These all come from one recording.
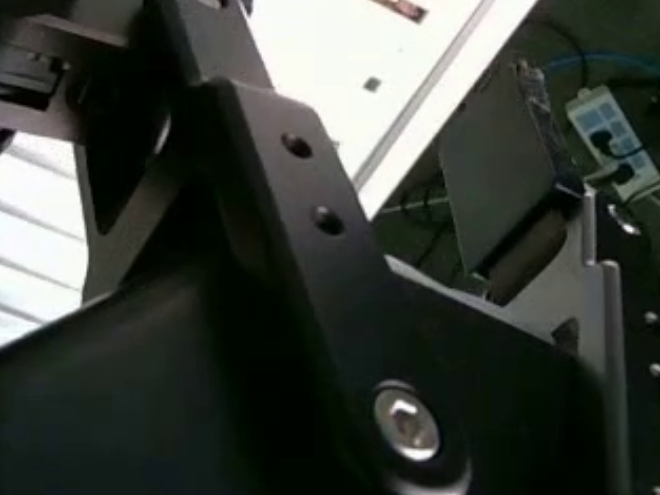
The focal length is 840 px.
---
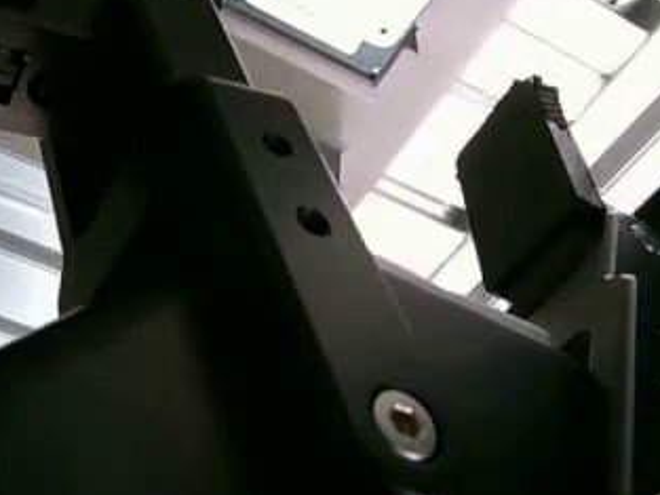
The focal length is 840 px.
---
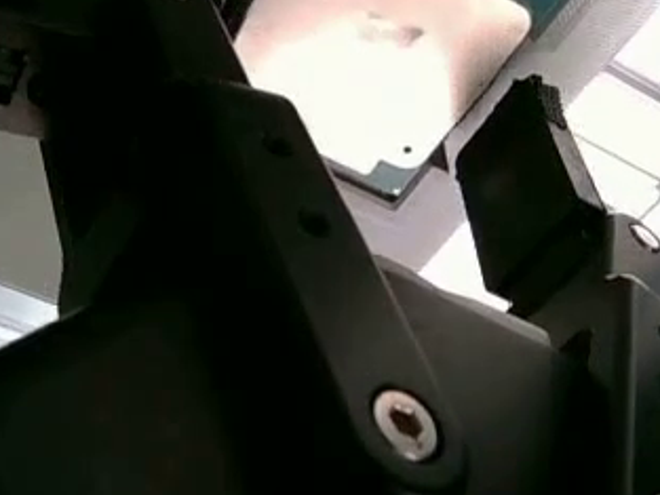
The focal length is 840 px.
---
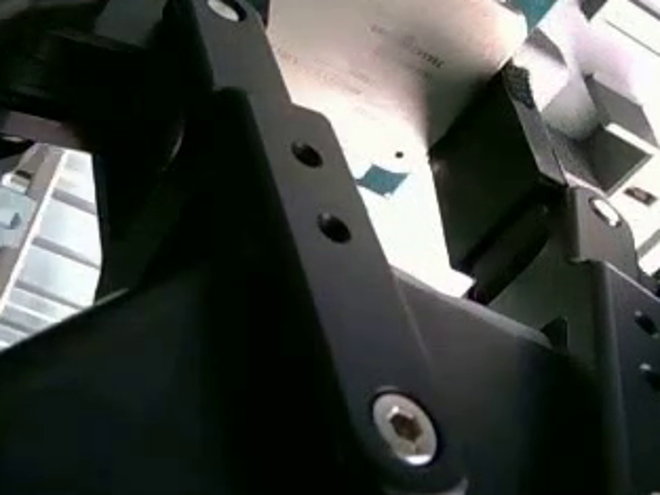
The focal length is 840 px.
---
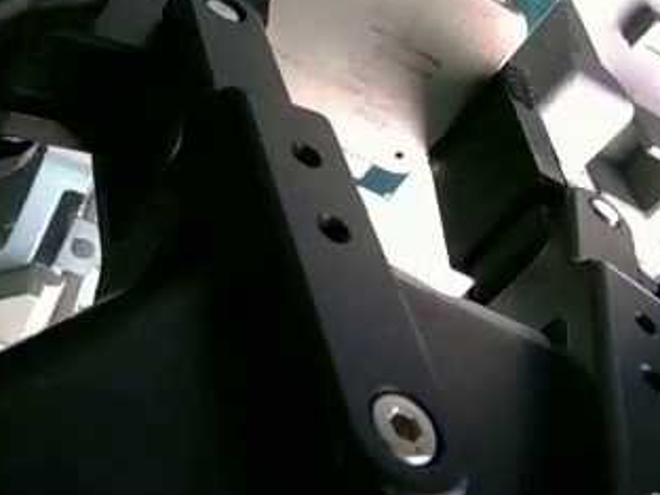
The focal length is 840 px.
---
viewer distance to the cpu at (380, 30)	14 cm.
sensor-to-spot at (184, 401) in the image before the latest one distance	7 cm.
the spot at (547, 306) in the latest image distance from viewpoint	11 cm.
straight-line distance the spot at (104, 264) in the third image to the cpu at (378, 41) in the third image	6 cm.
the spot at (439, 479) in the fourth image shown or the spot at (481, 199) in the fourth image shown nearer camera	The spot at (439, 479) in the fourth image shown.
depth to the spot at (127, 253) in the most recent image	10 cm.
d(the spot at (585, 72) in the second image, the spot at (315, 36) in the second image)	8 cm.
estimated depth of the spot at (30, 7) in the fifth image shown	9 cm.
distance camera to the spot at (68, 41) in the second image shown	10 cm.
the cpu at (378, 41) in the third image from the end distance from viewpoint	14 cm.
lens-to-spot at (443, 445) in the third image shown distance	7 cm.
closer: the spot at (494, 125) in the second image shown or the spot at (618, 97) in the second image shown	The spot at (494, 125) in the second image shown.
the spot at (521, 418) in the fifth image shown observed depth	9 cm.
